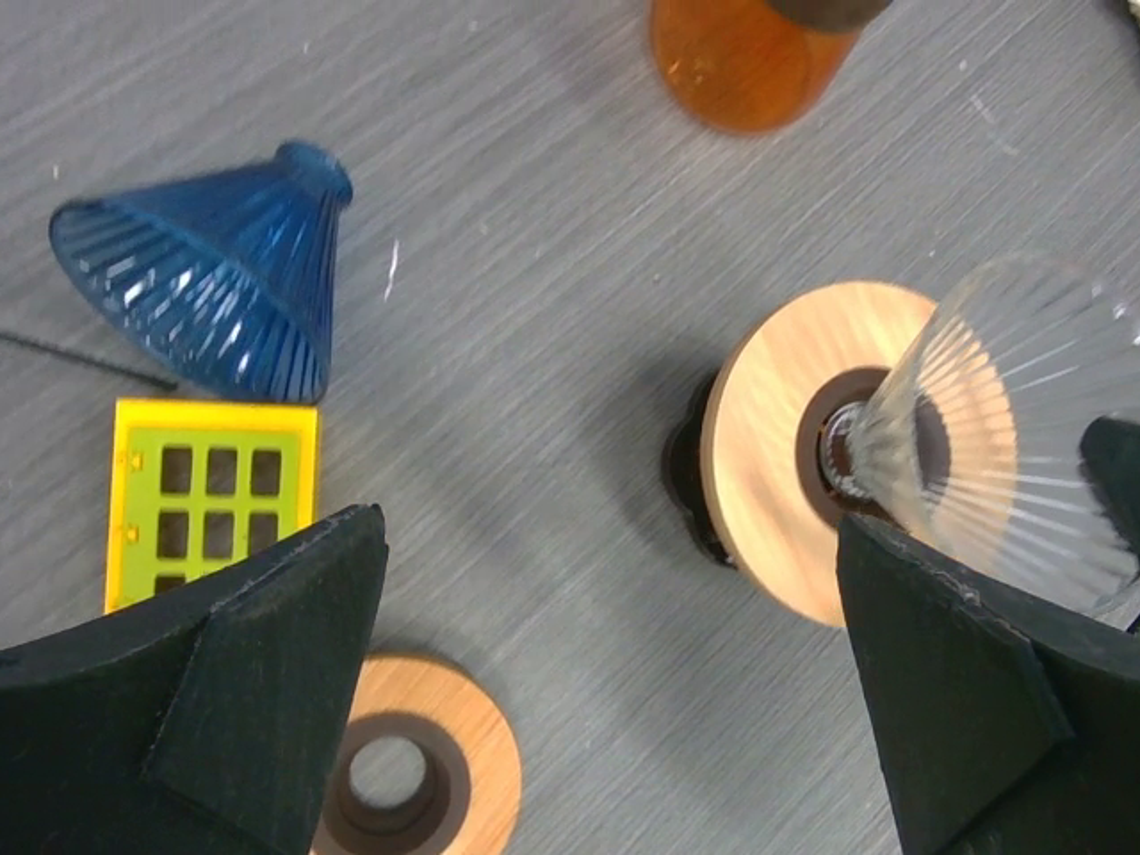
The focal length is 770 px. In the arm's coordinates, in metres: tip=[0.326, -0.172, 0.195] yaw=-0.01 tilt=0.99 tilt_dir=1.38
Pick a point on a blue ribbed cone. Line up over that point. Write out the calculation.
Blue ribbed cone: at (189, 236)
Where the gripper would land: (503, 513)
Gap right in the picture ≈ -0.100 m
Gap up in the picture ≈ 0.079 m
Picture right, in the arm's axes = (cos(yaw), sin(yaw)) = (cos(-0.01), sin(-0.01)) = (1.000, -0.010)
Picture up, in the arm's axes = (-sin(yaw), cos(yaw)) = (0.010, 1.000)
Move = gap right × picture right + gap up × picture up = -0.100 × (1.000, -0.010) + 0.079 × (0.010, 1.000) = (-0.099, 0.080) m
Target = tip + move = (0.326, -0.172) + (-0.099, 0.080) = (0.227, -0.092) m
Distance to move = √((-0.099)² + 0.080²) = 0.127 m
Lined up before moving (within 0.02 m)? 0.127 ≥ 0.02, so no
